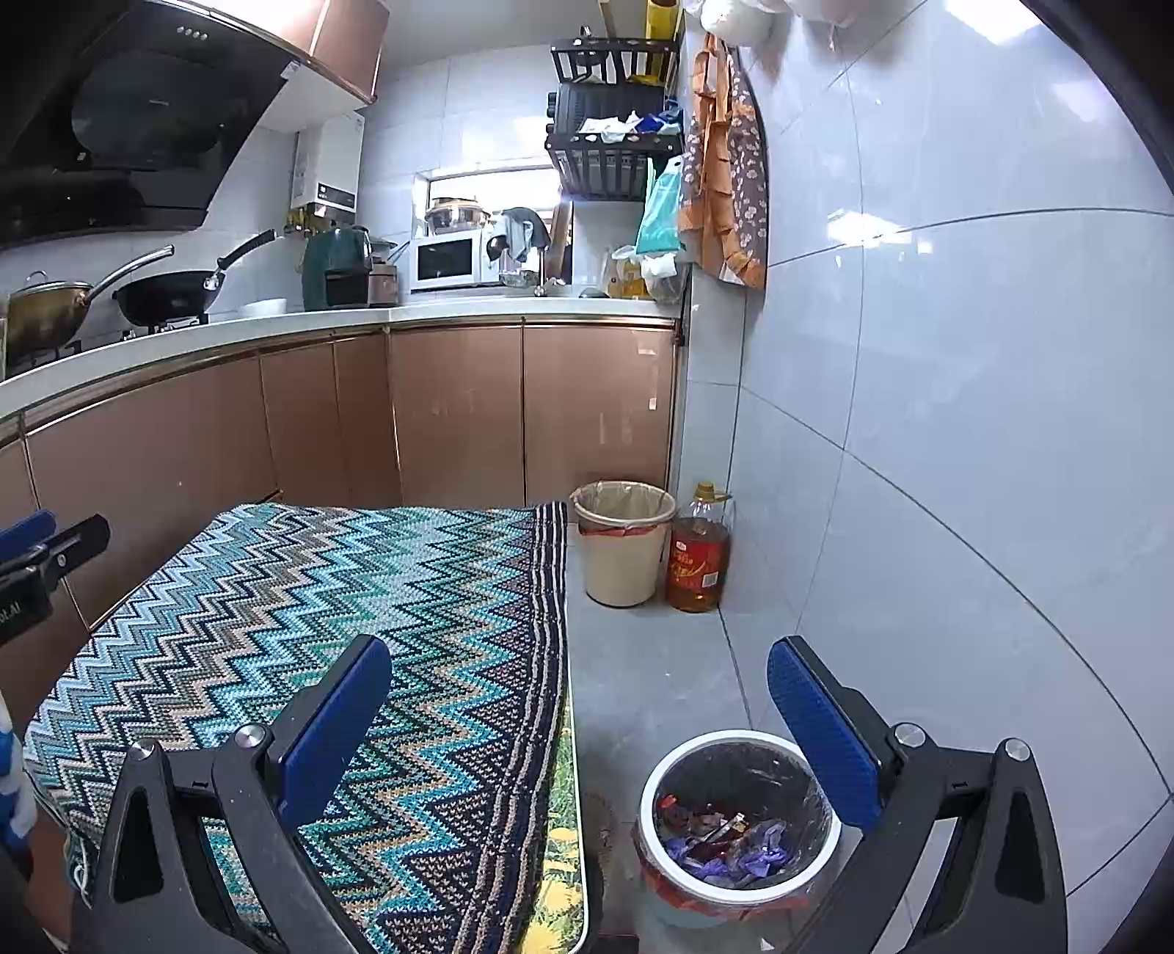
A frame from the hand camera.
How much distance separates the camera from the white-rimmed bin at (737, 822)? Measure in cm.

50.7

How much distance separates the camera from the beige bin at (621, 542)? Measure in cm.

112.6

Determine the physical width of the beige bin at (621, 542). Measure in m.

0.230

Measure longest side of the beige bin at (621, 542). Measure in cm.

36.6

